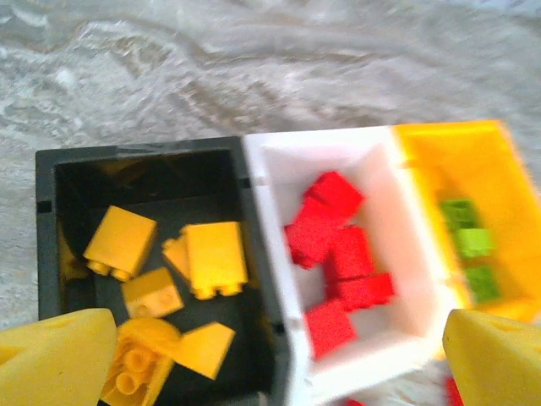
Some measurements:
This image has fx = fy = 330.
(1) what move, relative to the hand itself, reaches the white bin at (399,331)
(in centimetres) Round it. Just the number. Positive means right and up and forward.
Solution: [+10, -14, +13]
(2) Fingertips to the yellow-orange lego at (119,247), what's the distance? (in centimetres) Round it. Just the number.
Solution: 16
(3) If I wanted my jaws lined up with the green lego at (479,277), how far would I slide sideways? (in centimetres) Round it. Just the number. Positive means right.
Solution: +19
(4) Is the red lego at (330,325) inside 40 centimeters of the manipulator's finger tips?
Solution: yes
